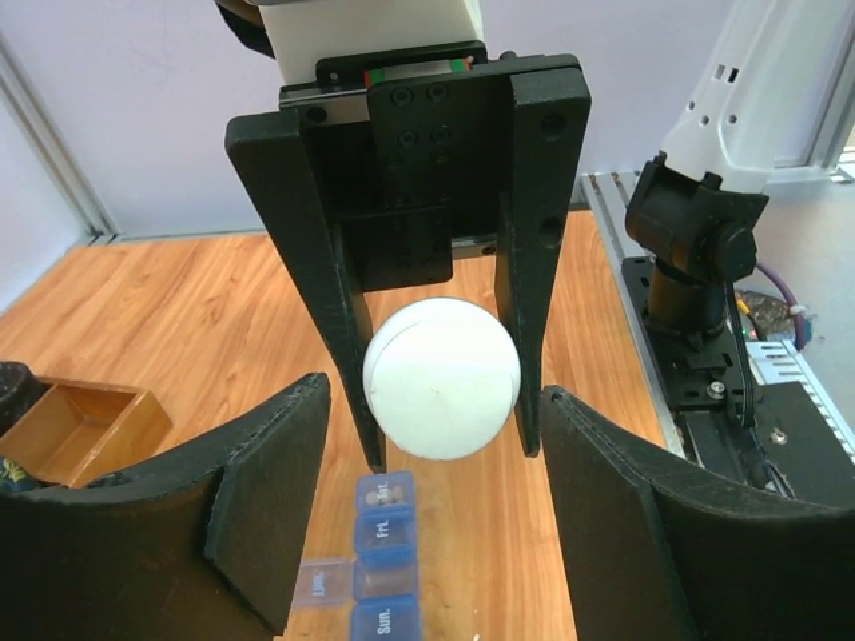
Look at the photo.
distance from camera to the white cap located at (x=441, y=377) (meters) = 0.139
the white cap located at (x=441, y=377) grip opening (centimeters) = 4.5
